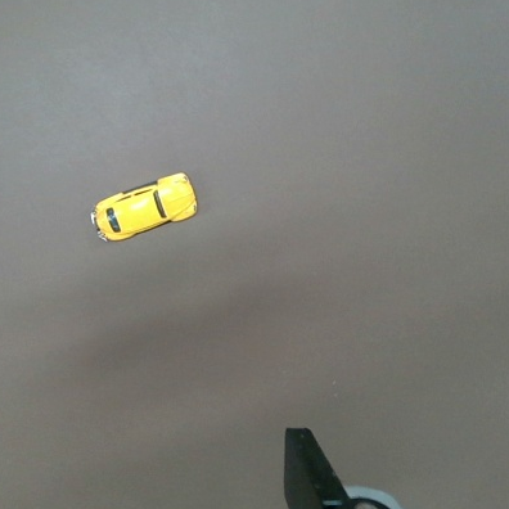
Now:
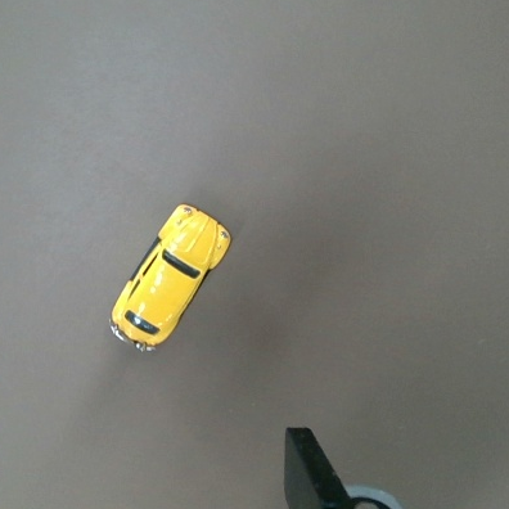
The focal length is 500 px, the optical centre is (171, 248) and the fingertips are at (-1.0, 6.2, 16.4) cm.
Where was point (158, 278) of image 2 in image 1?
[142, 203]
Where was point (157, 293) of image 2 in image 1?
[135, 211]
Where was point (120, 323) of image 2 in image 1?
[99, 212]
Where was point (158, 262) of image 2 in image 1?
[148, 195]
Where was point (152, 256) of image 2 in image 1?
[145, 189]
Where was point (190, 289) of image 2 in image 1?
[155, 222]
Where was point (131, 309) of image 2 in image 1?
[113, 208]
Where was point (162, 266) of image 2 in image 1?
[148, 198]
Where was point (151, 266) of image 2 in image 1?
[141, 193]
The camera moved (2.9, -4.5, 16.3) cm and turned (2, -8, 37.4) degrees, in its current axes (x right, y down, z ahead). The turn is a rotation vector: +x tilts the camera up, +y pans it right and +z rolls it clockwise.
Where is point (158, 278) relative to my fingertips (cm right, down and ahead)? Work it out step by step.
In image 1: (142, 203)
Lens distortion: small
With the camera's turn undone = (142, 203) rotated by (-2, 8, -37.4) degrees = (191, 224)
Shift in y = 224 - 278 = -54 px
Pixels from centre = 224 - 248 = -24 px
Depth = (focal length · move down - pixels from centre · move ahead) / shift = (500 · (-4.5) - (-24) · 16.3) / (-54) = (-2250 - (-391.2)) / (-54) = -1858.8 / (-54) = 34.4 cm
Right of the camera = (x - centre x) · depth / focal length = (158 - 171) · 34.4 / 500 = -0.9 cm
Down from the camera = (y - centre y) · depth / focal length = (278 - 248) · 34.4 / 500 = 2.1 cm
Offset = (right, down, depth) - fingertips = (-0.9, 2.1, 34.4) - (-1.0, 6.2, 16.4) = (0.1, -4.1, 18.0) cm
Is that point where the fingertips would close? no
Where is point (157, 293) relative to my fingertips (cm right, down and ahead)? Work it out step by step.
In image 1: (135, 211)
Lens distortion: small
With the camera's turn undone = (135, 211) rotated by (-2, 8, -37.4) degrees = (191, 235)
Shift in y = 235 - 293 = -58 px
Pixels from centre = 235 - 248 = -13 px
Depth = (focal length · move down - pixels from centre · move ahead) / shift = (500 · (-4.5) - (-13) · 16.3) / (-58) = (-2250 - (-211.9)) / (-58) = -2038.1 / (-58) = 35.1 cm
Right of the camera = (x - centre x) · depth / focal length = (157 - 171) · 35.1 / 500 = -1.0 cm
Down from the camera = (y - centre y) · depth / focal length = (293 - 248) · 35.1 / 500 = 3.2 cm
Offset = (right, down, depth) - fingertips = (-1.0, 3.2, 35.1) - (-1.0, 6.2, 16.4) = (0.0, -3.0, 18.7) cm
Is that point where the fingertips would close? no
